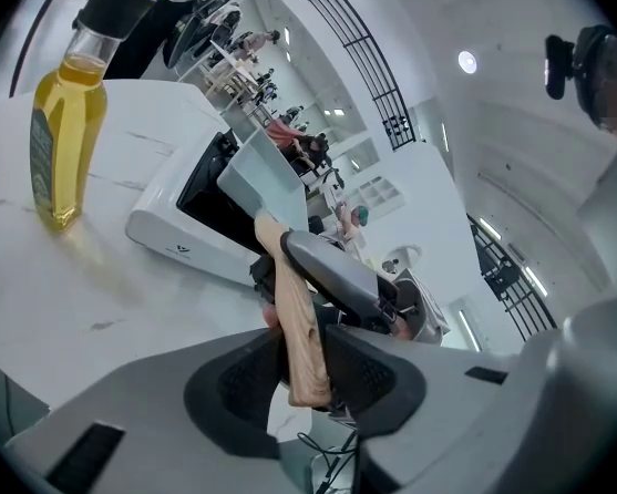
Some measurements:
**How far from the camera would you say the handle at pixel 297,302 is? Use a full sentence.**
The image puts the handle at pixel 297,302 at a depth of 0.10 metres.

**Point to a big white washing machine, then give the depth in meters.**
I can't see the big white washing machine here.

